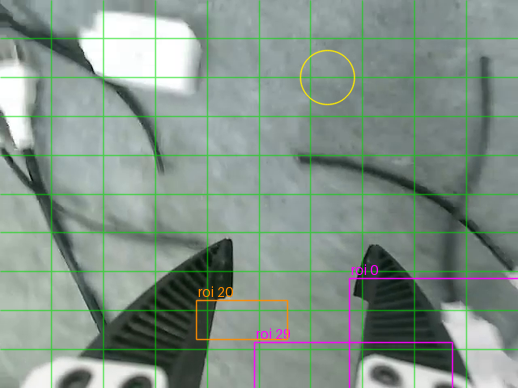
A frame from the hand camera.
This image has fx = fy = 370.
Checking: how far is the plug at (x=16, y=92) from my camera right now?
0.197 m
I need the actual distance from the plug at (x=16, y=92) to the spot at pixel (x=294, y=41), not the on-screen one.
0.152 m
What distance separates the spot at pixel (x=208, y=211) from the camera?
0.207 m
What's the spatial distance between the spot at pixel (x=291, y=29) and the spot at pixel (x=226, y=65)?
0.040 m
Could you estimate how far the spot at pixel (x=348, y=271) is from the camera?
0.203 m
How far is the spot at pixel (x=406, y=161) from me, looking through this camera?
0.198 m
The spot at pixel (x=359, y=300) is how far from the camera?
0.204 m
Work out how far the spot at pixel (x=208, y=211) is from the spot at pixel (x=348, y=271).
0.084 m
